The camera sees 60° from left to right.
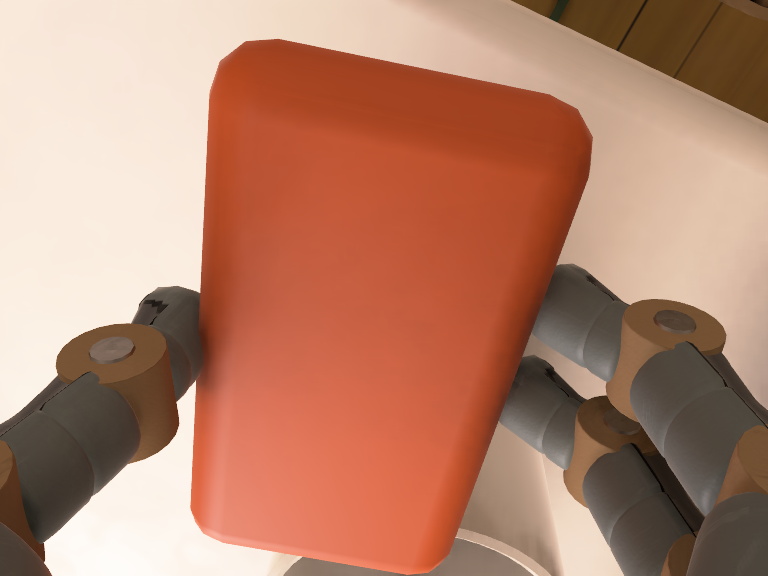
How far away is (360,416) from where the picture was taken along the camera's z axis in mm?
111

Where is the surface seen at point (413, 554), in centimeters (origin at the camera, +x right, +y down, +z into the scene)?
(0.6, 5.1, 12.9)

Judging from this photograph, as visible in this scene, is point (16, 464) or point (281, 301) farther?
point (281, 301)

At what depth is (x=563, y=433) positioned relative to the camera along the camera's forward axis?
10.6 cm

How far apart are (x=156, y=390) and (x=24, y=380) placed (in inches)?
7.86

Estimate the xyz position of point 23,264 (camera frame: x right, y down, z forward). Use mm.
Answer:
(-128, -8, 236)

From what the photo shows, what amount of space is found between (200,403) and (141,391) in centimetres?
2.2

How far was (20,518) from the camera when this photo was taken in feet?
0.257

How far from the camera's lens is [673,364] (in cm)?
8.6

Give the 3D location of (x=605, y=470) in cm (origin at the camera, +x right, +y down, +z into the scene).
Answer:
(3.2, 2.7, 9.8)

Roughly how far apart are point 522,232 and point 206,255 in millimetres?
47

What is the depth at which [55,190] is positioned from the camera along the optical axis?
8.67 inches

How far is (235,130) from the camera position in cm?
8.8

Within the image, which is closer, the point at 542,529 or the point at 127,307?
the point at 542,529

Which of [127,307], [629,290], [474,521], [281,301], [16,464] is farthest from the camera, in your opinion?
[127,307]

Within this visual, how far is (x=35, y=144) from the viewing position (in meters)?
0.213

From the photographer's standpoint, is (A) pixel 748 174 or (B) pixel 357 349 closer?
(B) pixel 357 349

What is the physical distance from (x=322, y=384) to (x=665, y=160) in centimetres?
14.0

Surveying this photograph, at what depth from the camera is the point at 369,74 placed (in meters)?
0.087

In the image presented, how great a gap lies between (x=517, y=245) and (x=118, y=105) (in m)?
0.157

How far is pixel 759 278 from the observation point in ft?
0.702

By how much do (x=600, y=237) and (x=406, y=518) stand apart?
0.124 meters

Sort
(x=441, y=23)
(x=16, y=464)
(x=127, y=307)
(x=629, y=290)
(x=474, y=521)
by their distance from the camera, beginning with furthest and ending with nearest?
(x=127, y=307)
(x=629, y=290)
(x=441, y=23)
(x=474, y=521)
(x=16, y=464)
